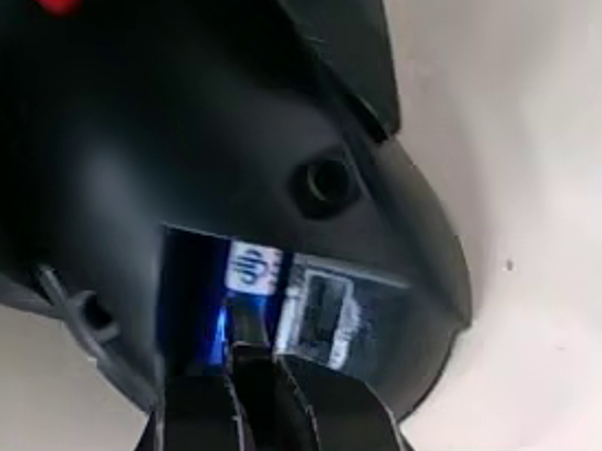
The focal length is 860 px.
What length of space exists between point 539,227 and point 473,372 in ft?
0.083

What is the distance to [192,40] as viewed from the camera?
0.117m

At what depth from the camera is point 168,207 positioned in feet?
0.390

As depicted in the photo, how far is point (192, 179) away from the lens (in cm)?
11.8

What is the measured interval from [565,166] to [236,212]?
0.053 m

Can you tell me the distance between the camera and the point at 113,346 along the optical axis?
130mm

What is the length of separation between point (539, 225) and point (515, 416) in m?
0.031

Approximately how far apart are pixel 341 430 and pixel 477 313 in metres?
0.071

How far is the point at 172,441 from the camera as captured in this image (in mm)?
73

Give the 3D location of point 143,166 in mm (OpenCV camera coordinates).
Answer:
(-22, -8, 119)

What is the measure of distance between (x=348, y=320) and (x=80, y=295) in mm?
40

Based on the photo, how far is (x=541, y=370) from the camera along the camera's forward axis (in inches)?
5.62

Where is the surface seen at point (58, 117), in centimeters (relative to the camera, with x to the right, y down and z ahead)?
(-3.5, -1.6, 12.2)

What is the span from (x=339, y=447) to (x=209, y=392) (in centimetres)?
1.9

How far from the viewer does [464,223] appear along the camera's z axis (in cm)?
14.2

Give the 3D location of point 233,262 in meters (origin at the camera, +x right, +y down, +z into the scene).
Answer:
(-0.010, 0.005, 0.126)

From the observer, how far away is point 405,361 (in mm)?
131

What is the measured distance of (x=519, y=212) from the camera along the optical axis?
5.54 inches
